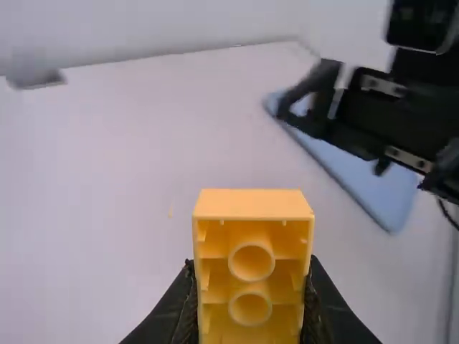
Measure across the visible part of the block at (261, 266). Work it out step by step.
Real span ≈ 3.2 cm
Endpoints: (195, 266), (308, 266)
Apparent span = 308 − 195 = 113 px
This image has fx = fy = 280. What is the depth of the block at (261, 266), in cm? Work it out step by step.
Depth = focal length × real span ÷ apparent span = 280 × 3.2 ÷ 113 = 7.9 cm
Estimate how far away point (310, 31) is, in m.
0.903
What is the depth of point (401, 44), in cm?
18.9
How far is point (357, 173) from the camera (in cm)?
58.6
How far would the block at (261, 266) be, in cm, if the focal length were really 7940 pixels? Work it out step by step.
Depth = focal length × real span ÷ apparent span = 7940 × 3.2 ÷ 113 = 224.8 cm
